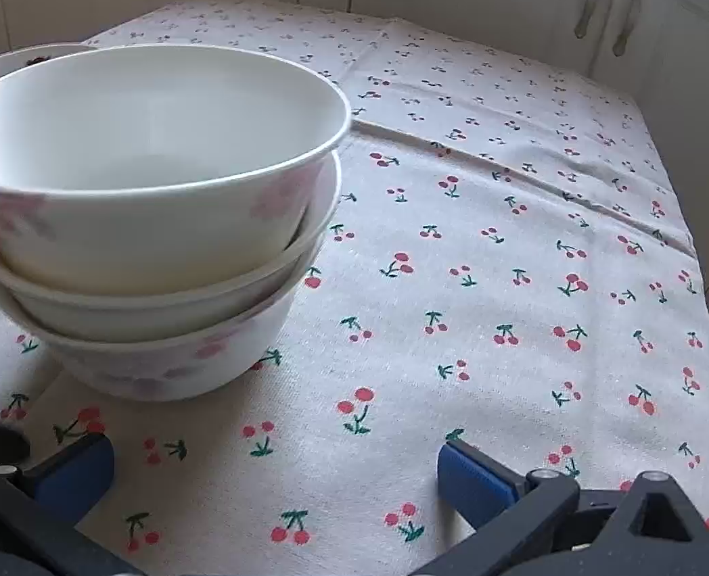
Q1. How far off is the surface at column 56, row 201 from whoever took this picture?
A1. Around 7.5 cm

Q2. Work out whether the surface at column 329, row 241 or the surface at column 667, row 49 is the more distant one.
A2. The surface at column 667, row 49

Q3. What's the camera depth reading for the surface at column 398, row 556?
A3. Around 12.7 cm

